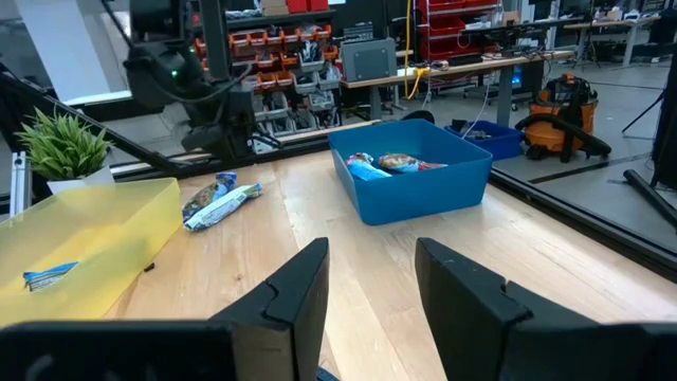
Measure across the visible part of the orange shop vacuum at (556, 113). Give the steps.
Real size ≈ 57.8 cm
Edge pixels: (548, 81), (569, 160)
Apparent size = sqrt((569 - 548)^2 + (160 - 81)^2) = 82 px
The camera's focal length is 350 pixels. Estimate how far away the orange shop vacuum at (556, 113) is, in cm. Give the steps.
Distance = focal length * real size / apparent size = 350 * 57.8 / 82 = 246.7 cm
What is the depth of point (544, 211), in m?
0.43
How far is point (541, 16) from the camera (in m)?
3.57
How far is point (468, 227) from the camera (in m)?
0.42
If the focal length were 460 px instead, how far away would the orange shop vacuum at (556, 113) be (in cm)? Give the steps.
Distance = focal length * real size / apparent size = 460 * 57.8 / 82 = 324.2 cm
